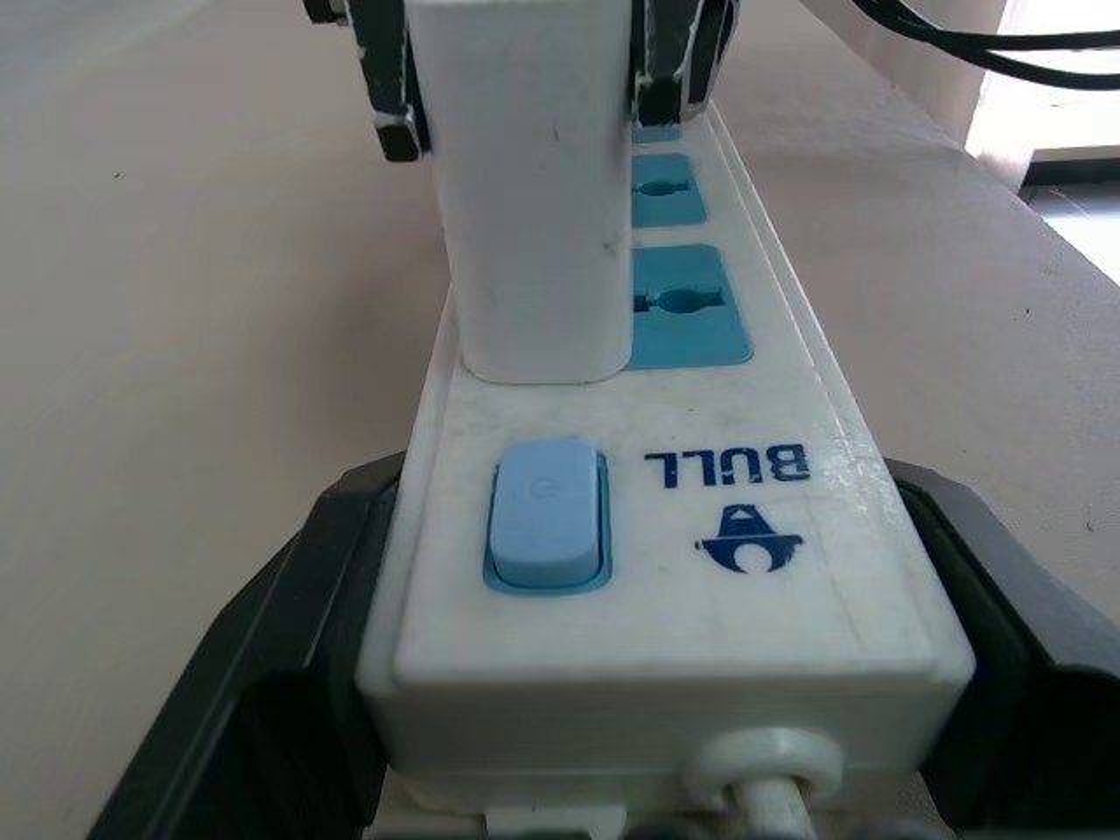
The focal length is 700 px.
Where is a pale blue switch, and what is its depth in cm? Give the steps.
Position in the image: (545, 517)
Endpoints: (489, 515), (606, 515)
Apparent span = 606 − 489 = 117 px
Real span ≈ 1.2 cm
Depth = focal length × real span / apparent span = 700 × 1.2 / 117 = 7.2 cm
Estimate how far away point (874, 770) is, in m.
0.068
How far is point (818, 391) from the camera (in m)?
0.087
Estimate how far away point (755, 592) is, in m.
0.066
